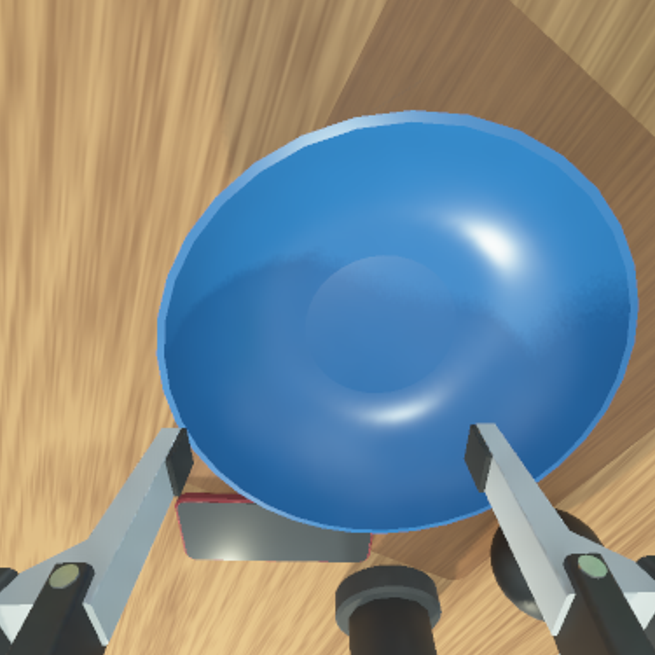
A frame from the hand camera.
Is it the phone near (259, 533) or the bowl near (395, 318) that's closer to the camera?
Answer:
the bowl
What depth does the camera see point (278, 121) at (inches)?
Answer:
approx. 7.6 inches
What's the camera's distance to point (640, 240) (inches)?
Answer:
approx. 8.3 inches
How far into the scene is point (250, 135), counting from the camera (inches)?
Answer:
approx. 7.7 inches
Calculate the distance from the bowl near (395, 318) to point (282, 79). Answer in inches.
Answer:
approx. 4.6 inches
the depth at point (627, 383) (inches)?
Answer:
approx. 9.7 inches
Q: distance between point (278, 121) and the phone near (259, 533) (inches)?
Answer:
approx. 10.2 inches
